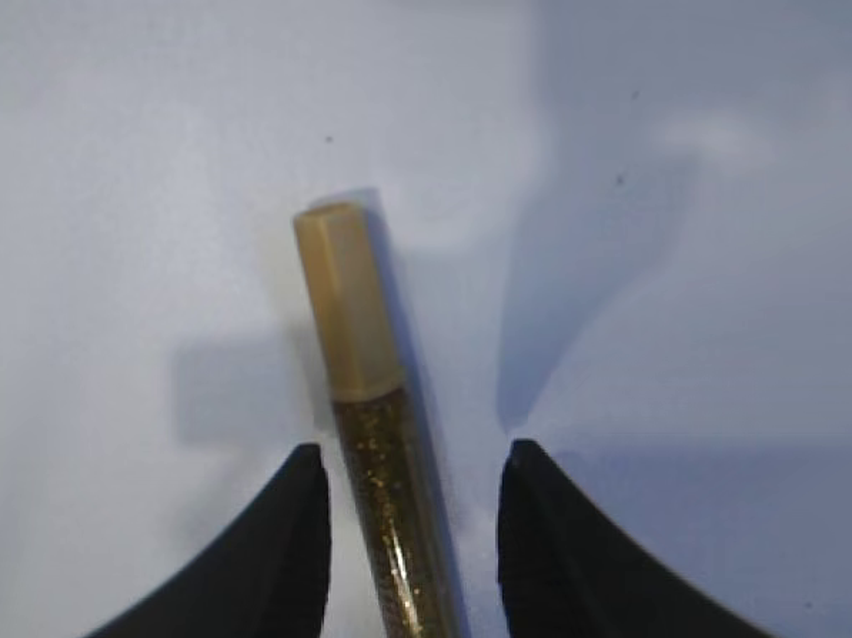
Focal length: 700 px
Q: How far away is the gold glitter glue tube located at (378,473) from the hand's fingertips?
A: 7 millimeters.
